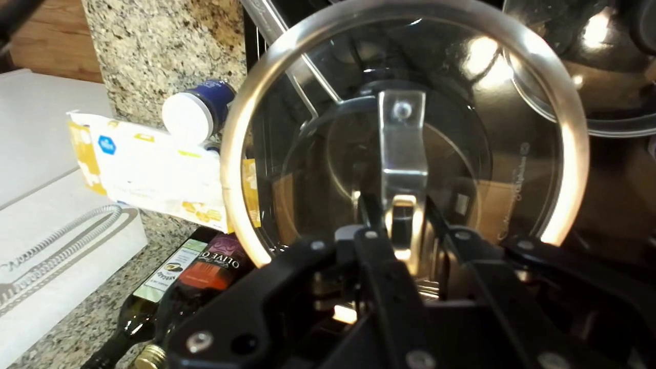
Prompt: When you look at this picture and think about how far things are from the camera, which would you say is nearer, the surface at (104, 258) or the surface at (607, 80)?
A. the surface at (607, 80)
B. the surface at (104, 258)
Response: A.

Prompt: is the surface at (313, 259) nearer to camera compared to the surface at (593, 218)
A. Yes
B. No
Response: A.

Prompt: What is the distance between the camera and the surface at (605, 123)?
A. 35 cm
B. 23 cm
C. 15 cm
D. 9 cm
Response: A.

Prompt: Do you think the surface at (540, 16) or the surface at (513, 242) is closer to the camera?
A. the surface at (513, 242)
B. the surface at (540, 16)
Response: A.

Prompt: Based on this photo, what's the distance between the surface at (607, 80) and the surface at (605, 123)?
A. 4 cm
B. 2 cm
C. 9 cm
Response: A.

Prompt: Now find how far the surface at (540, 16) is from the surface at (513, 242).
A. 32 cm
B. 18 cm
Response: A.

